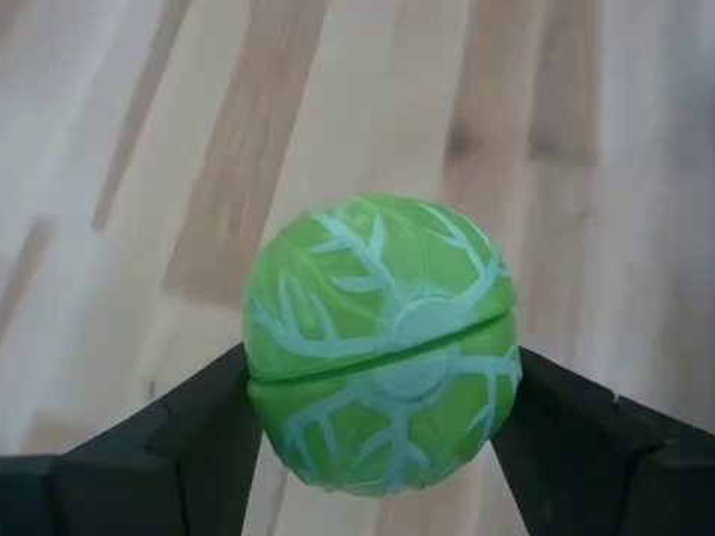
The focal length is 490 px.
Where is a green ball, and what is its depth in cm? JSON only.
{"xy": [380, 343], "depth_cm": 7.3}
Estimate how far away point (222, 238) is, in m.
0.261
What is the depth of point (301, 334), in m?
0.074
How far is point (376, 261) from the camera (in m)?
0.075
